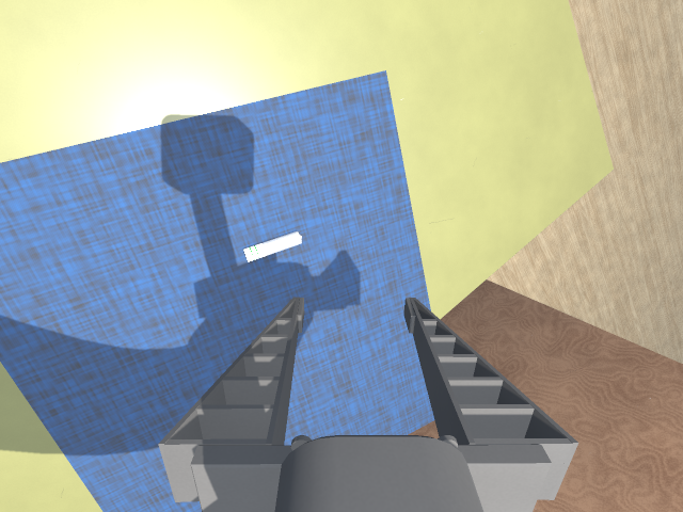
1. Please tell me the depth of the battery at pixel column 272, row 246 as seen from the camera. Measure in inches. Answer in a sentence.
The depth of the battery at pixel column 272, row 246 is 11.1 inches.
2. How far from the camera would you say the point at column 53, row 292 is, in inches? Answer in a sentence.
Looking through the camera, the point at column 53, row 292 is about 9.8 inches away.
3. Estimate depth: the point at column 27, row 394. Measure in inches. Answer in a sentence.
The z-distance from the camera to the point at column 27, row 394 is 10.1 inches.
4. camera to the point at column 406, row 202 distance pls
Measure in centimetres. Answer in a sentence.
Seen from the camera, the point at column 406, row 202 lies at a depth of 32.5 centimetres.
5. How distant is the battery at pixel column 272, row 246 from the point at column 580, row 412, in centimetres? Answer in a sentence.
The actual distance between the point at column 580, row 412 and the battery at pixel column 272, row 246 is close to 55.4 centimetres.
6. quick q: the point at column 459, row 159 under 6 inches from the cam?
No.
